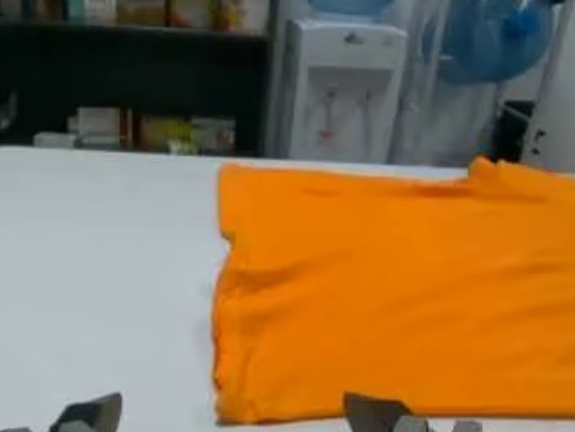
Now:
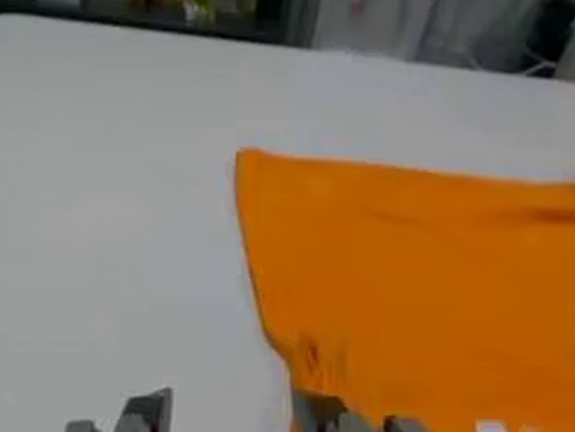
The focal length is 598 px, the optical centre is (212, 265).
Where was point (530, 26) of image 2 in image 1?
[487, 142]
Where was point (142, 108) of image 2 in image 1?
[118, 210]
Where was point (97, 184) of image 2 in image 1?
[75, 269]
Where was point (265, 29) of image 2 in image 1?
hidden
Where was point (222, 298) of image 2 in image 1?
[184, 350]
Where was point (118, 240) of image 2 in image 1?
[92, 310]
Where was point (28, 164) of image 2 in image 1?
[14, 257]
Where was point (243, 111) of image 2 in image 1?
[209, 208]
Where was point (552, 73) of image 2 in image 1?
hidden
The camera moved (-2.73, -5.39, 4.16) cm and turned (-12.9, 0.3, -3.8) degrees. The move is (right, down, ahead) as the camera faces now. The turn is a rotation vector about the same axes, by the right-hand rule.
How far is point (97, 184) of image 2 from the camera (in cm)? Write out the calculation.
Match in image 1: (75, 269)
Lens distortion: small
With the camera's turn undone = (75, 269) rotated by (12.9, -0.3, 3.8) degrees = (73, 123)
Parallax in y = 123 − 184 = -61 px
Pixels from centre = 123 − 265 = -142 px
Depth = (focal length × move down − pixels from centre × move ahead) ÷ parallax = (598 × (-5.39) − (-142) × 4.16) ÷ (-61) = (-3223.22 − (-590.72)) ÷ (-61) = -2632.5 ÷ (-61) = 43.2 cm
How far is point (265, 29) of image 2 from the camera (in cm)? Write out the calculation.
Match in image 1: hidden, so can't triangulate
Depth ≈ 173.7 cm
